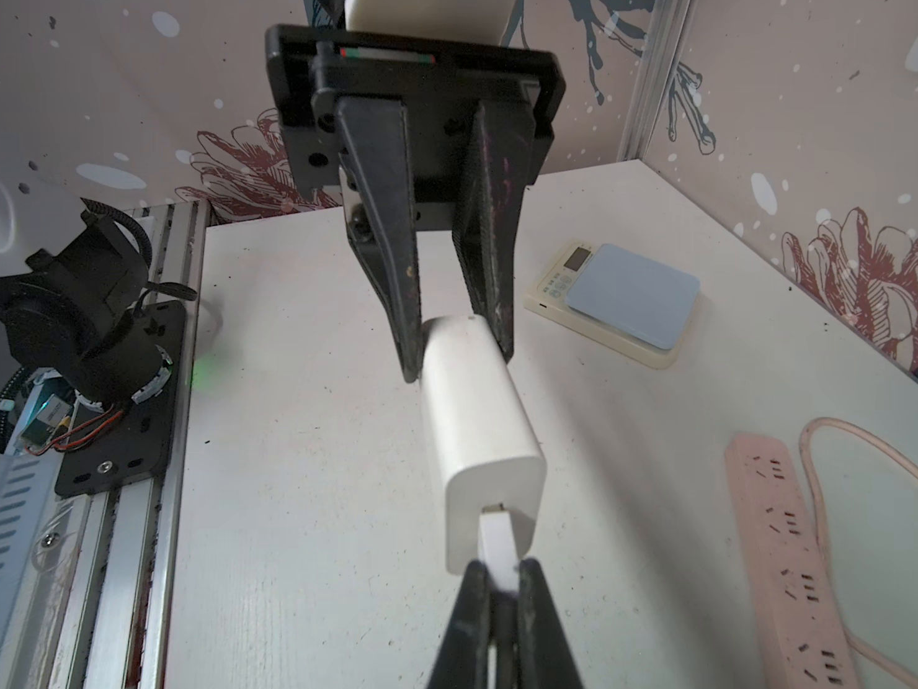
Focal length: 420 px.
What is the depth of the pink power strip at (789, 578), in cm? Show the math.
Real span ≈ 5.3 cm
Edge pixels: (751, 590), (825, 568)
Span in the image = √((825 − 751)² + (590 − 568)²) = 77 px
Depth = focal length × real span ÷ span in the image = 420 × 5.3 ÷ 77 = 28.9 cm
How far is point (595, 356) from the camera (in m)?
0.452
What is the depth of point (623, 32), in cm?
67.6
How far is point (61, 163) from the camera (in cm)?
51.6
